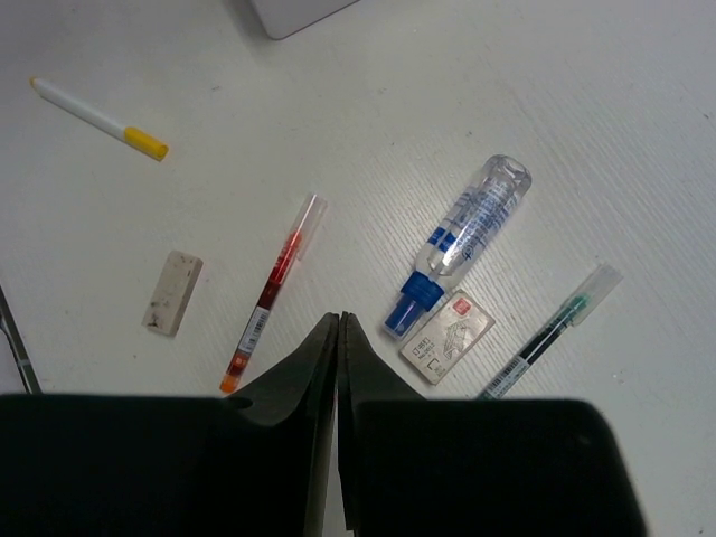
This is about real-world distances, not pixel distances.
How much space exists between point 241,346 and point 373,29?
0.247 meters

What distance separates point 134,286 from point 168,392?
76 mm

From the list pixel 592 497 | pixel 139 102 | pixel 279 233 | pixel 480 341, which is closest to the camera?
pixel 592 497

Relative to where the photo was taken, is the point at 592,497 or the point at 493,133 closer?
the point at 592,497

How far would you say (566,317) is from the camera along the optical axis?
0.273 m

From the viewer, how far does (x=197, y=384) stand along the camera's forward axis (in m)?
0.286

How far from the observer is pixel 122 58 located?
33.4cm

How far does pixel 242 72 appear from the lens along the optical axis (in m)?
0.324

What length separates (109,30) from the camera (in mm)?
339

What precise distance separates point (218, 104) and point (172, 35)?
7.3 centimetres

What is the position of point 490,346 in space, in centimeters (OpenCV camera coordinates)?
(8.4, 4.5, 27.7)

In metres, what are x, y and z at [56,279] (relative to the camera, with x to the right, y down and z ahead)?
(-0.213, 0.003, 0.306)

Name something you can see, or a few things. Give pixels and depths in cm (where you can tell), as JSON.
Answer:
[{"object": "red pen", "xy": [271, 293], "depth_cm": 28.7}, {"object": "clear blue-capped tube", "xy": [461, 239]}, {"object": "beige printed packet", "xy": [448, 337], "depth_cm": 26.5}, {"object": "green pen", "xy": [550, 331], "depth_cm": 27.1}, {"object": "grey eraser", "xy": [173, 293], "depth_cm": 28.7}]

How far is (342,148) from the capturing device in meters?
0.307

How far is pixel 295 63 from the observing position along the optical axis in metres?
0.322

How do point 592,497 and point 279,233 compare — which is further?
point 279,233

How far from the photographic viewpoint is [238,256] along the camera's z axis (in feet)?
0.980

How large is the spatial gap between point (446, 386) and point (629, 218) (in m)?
0.162
